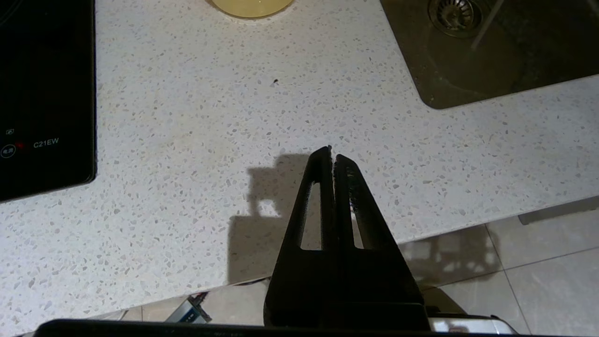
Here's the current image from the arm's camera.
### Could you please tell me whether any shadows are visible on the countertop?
Yes, the gripper casts a visible shadow on the countertop.

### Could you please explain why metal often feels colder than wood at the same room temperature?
Metal conducts heat away from your skin faster than wood does.

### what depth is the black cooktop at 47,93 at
Seen from the camera, the black cooktop at 47,93 lies at a depth of 0.30 m.

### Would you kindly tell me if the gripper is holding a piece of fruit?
No, the gripper isn't holding any fruit.

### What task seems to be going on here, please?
Moving an empty gripper over a kitchen counter

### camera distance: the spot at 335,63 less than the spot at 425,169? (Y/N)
N

